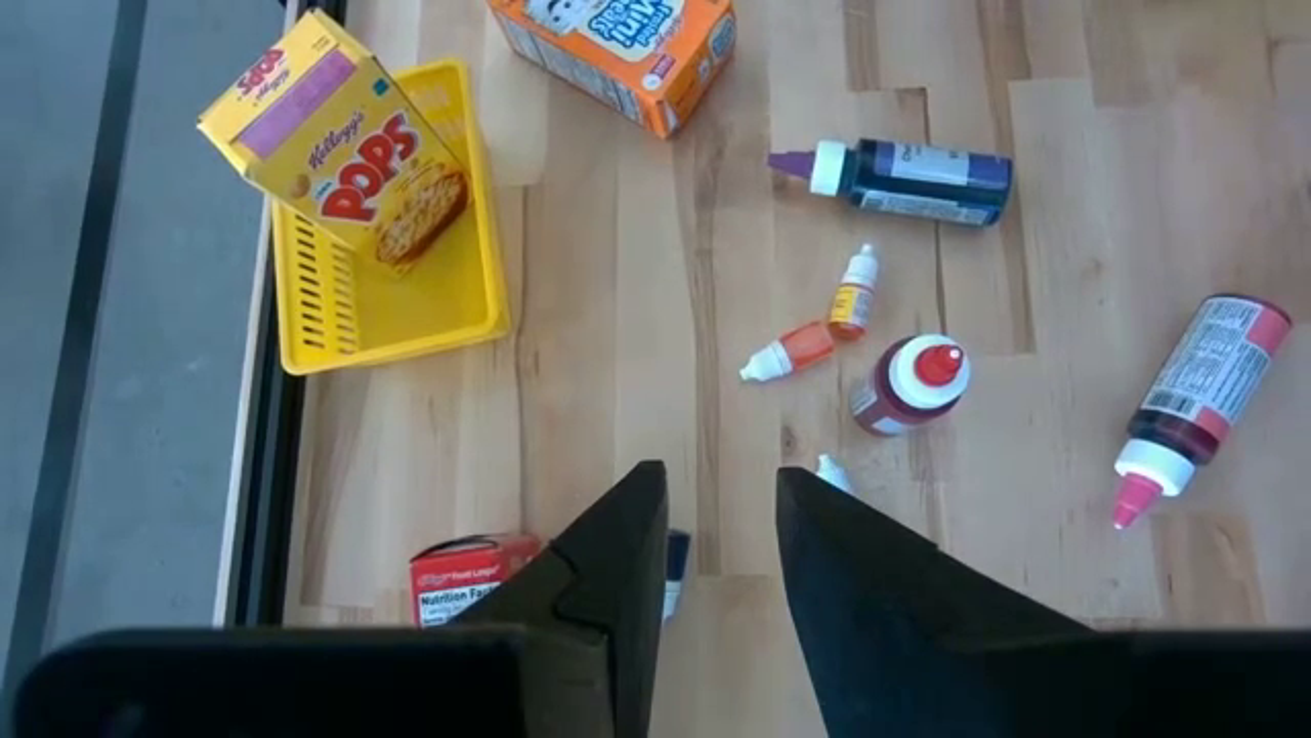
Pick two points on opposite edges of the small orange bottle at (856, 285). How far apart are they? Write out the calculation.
Real span ≈ 5.3 cm
Endpoints: (843, 339), (867, 243)
Span in pixels = √((867 - 843)² + (339 - 243)²) = 99 px
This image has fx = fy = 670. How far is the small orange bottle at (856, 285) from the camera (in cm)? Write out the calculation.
Depth = focal length · real span / span in pixels = 670 · 5.3 / 99 = 35.9 cm
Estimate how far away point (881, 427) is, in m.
0.310
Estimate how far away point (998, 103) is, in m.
0.364
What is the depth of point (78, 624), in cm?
128.3
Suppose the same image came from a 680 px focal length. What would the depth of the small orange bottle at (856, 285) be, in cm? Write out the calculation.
Depth = focal length · real span / span in pixels = 680 · 5.3 / 99 = 36.4 cm
